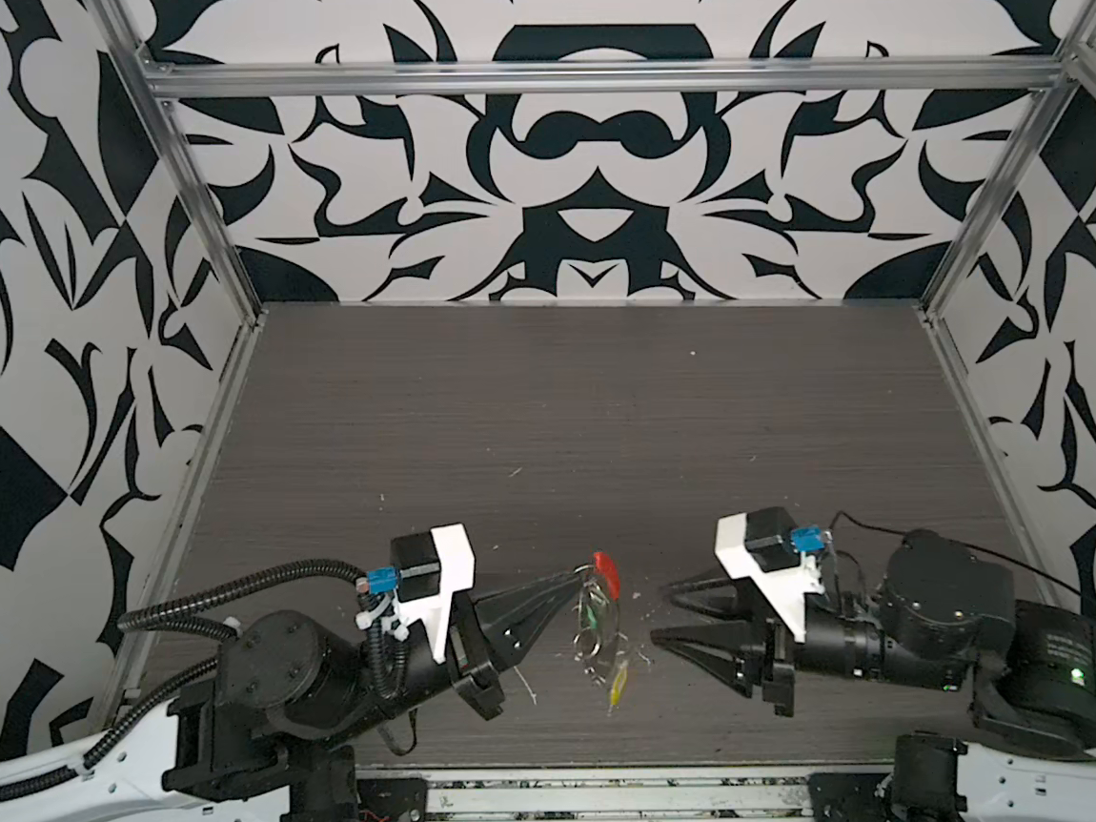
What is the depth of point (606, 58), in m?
0.953
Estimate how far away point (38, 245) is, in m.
0.780
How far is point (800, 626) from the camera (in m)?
0.488
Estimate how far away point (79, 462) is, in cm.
85.4
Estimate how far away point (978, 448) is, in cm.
108.1
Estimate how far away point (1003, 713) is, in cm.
43.6
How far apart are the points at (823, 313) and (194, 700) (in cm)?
109.3
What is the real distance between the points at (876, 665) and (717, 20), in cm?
77.4
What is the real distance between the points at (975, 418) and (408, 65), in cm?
100.1
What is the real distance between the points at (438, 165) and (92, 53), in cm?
44.3
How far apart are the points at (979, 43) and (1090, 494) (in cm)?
59.6
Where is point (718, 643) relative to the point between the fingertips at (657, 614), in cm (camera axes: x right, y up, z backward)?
3.4, -0.2, 5.4
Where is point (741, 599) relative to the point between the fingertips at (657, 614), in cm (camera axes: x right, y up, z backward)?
6.3, 1.3, 0.4
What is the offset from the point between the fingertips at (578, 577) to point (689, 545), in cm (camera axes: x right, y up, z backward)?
7.1, 3.4, 5.0
